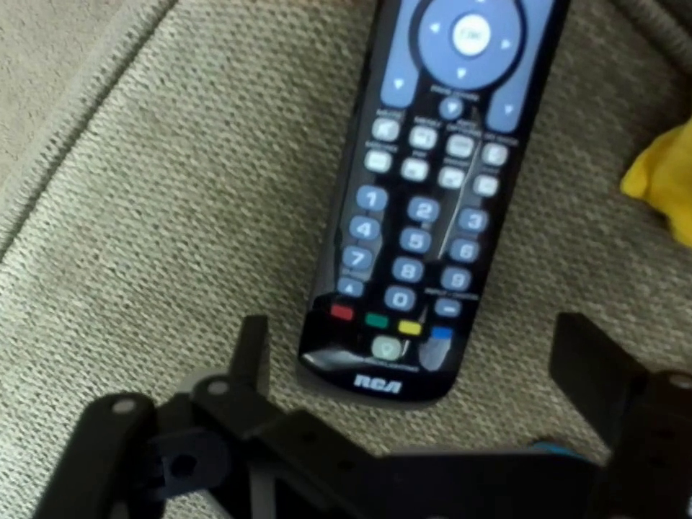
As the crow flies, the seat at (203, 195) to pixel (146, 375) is 6.8 centimeters.
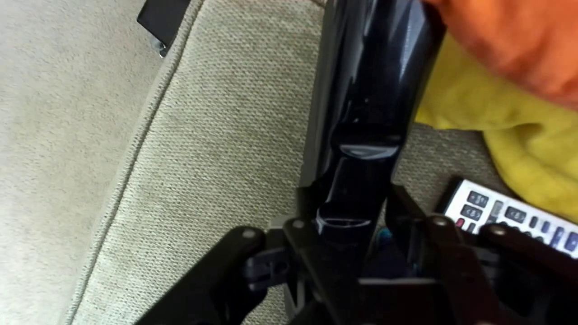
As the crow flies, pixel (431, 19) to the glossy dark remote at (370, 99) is 3.3 centimeters.
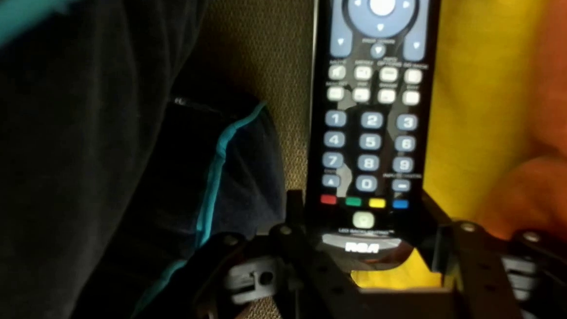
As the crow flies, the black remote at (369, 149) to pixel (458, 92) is 7.1 centimeters.
